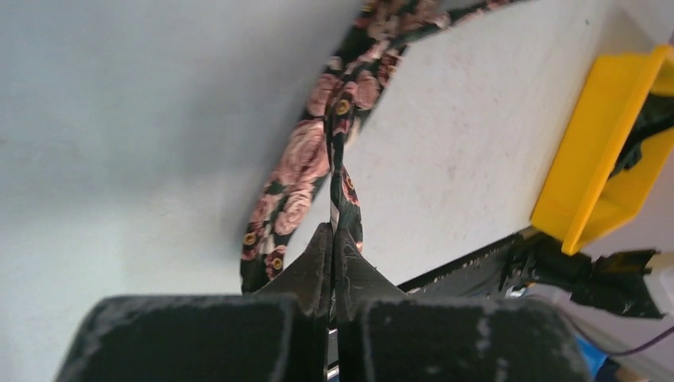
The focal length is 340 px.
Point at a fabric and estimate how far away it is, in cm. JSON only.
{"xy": [394, 21], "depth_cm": 18.7}
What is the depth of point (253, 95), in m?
0.158
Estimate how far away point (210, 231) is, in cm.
17.1
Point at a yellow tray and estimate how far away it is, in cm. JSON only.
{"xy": [586, 204], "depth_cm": 39.9}
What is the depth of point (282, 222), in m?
0.179
